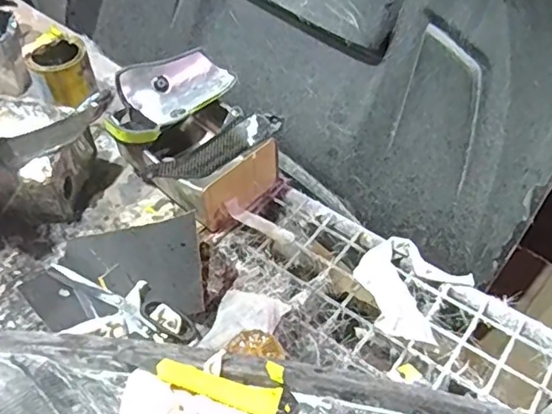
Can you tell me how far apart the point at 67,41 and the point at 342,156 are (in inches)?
32.51

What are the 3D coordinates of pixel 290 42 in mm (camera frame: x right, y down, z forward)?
(43, -483, 1600)

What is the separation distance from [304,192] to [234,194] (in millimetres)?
146

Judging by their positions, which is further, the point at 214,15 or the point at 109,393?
the point at 214,15

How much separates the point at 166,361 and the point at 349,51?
1112mm

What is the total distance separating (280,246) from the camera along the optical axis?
87.2cm

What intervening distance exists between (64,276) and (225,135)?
32.4cm

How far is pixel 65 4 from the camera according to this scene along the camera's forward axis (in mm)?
2052

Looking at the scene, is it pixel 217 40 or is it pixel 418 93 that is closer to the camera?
pixel 418 93

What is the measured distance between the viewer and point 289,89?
1.655 m

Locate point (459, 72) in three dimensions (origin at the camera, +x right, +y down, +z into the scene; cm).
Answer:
(43.3, -31.6, 127.9)

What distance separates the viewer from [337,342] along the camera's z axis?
0.755 meters

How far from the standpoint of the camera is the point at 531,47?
1.138 metres

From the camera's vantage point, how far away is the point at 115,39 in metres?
1.989

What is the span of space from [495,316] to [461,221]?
2.164ft

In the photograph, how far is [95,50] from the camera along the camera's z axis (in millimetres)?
1194

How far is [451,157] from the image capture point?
1.378 metres

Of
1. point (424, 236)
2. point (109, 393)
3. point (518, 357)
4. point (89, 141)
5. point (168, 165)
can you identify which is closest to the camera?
point (109, 393)

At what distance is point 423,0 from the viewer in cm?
128.3

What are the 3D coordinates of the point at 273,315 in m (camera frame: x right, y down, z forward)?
(-0.004, 0.150, 0.758)

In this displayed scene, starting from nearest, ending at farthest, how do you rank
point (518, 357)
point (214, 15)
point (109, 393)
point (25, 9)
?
1. point (109, 393)
2. point (518, 357)
3. point (25, 9)
4. point (214, 15)

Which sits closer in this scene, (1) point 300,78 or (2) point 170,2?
(1) point 300,78

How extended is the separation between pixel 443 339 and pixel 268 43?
45.29 inches
